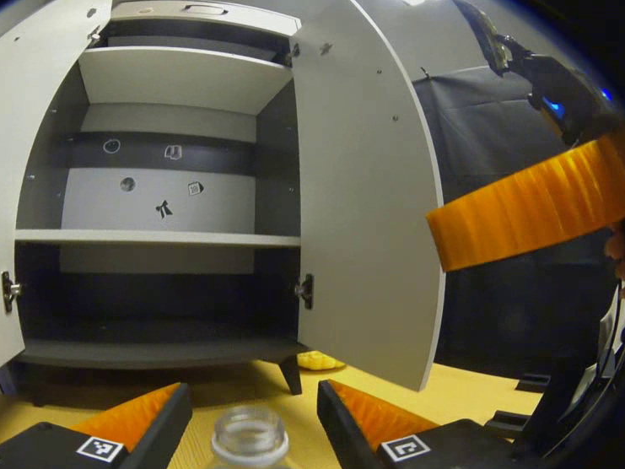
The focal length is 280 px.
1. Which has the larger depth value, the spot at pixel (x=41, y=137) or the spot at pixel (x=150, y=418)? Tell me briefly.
The more distant is the spot at pixel (x=41, y=137).
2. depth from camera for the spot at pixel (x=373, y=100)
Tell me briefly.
It's 32.6cm away.
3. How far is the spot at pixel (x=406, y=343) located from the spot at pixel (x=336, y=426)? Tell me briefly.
roughly 20.5cm
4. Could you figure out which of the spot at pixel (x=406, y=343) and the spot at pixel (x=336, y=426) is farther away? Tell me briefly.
I'd go with the spot at pixel (x=406, y=343).
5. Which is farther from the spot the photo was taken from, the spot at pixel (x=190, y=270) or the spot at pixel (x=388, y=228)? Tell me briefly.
The spot at pixel (x=190, y=270) is further away.
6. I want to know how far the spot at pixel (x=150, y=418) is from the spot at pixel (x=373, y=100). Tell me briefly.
Best guess: 42.2cm.
